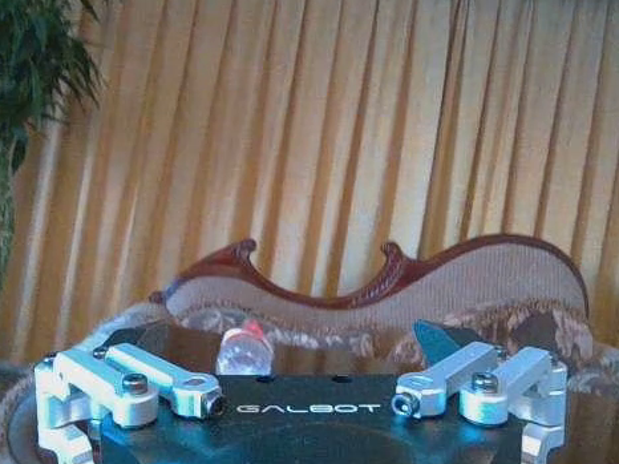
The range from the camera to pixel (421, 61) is 2.6 meters.
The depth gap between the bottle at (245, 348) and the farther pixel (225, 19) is 1.9 meters.
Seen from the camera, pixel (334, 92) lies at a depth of 2.6 meters.
